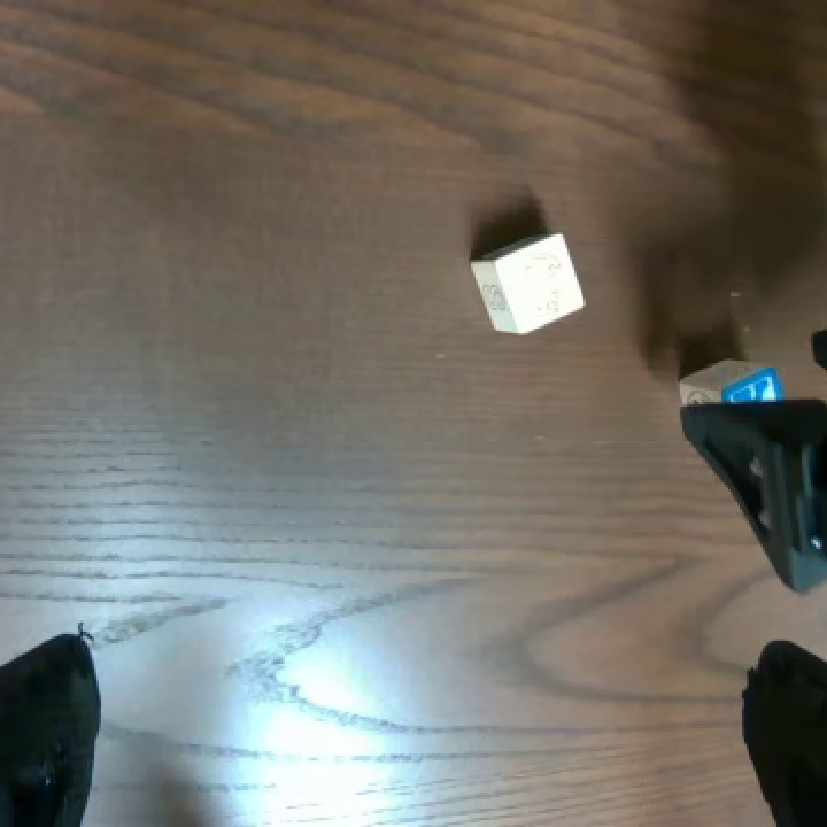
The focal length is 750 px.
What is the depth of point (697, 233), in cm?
33.4
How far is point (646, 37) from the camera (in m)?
0.31
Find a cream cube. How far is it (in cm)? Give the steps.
Pixel: (522, 274)
Edge pixels: (486, 300), (572, 269)
Apparent size = √((572 - 486)² + (300 - 269)²) = 91 px
Real size ≈ 3.5 cm
Distance = focal length · real size / apparent size = 750 · 3.5 / 91 = 28.8 cm
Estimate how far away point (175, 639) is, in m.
0.30
